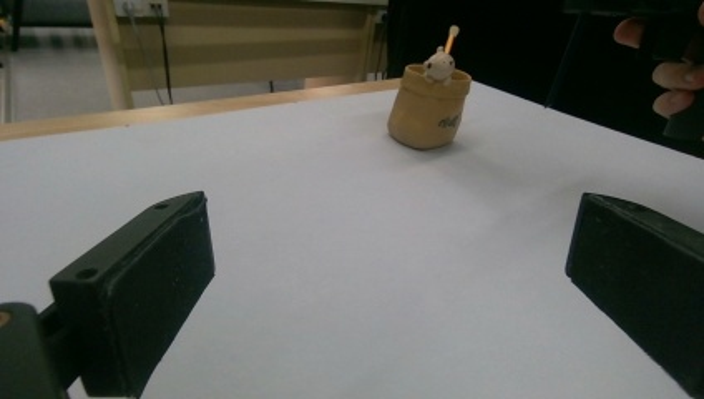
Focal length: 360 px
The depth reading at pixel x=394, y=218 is 0.286 meters.
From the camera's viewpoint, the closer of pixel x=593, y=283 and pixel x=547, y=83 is pixel x=593, y=283.
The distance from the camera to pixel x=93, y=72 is 2.492 meters.
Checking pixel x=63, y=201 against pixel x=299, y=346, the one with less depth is pixel x=299, y=346.
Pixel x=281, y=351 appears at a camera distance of 0.179 meters.
